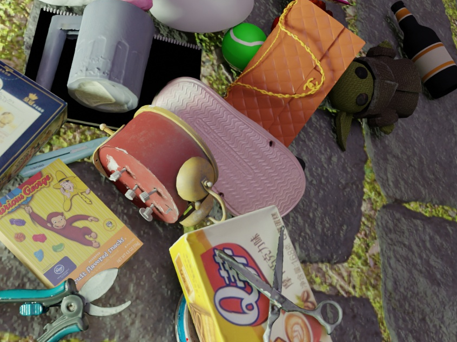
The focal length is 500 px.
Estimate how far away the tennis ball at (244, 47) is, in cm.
69.0
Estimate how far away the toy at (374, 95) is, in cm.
73.7
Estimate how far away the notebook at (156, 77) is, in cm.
62.1
